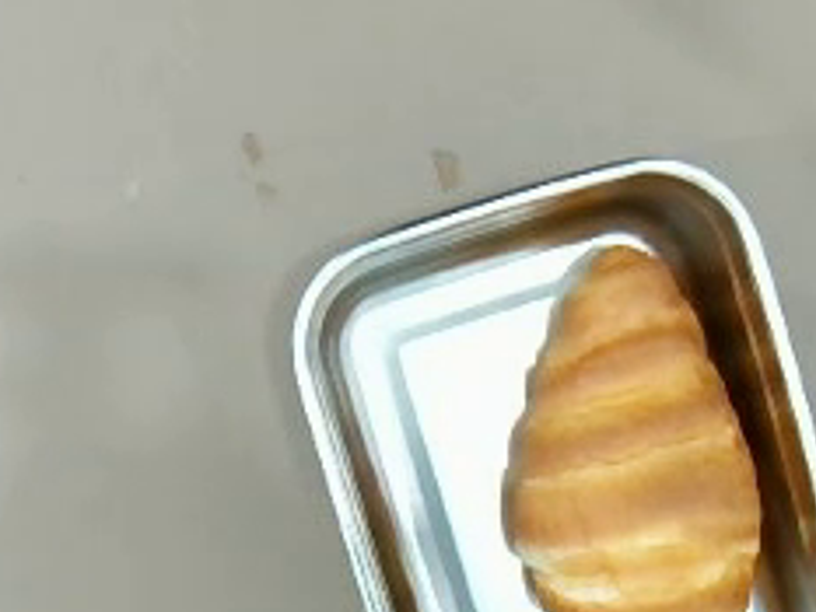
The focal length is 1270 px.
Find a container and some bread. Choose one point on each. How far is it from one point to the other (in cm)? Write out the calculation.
Container: at (418, 326), depth ≈ 36.8 cm
Bread: at (628, 494), depth ≈ 33.0 cm
Difference in the image plane ≈ 7.1 cm
Depth difference = 36.8 - 33.0 = 3.8 cm
Total distance = sqrt(difference in the image plane^2 + depth difference^2) = sqrt(7.1^2 + 3.8^2) = 8.1 cm
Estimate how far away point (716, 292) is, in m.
0.334
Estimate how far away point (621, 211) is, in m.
0.339
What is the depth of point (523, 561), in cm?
35.2
